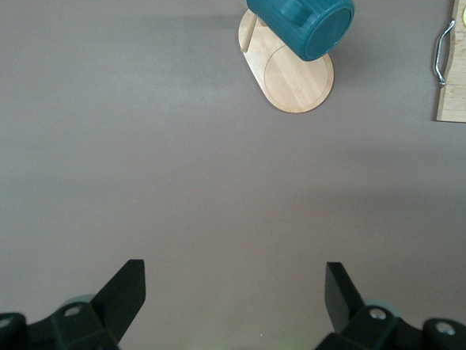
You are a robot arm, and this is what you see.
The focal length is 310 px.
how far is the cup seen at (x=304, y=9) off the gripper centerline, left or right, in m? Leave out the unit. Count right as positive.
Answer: +0.058
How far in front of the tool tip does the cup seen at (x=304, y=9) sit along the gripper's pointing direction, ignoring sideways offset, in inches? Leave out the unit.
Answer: 5.8
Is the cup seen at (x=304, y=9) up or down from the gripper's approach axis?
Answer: up
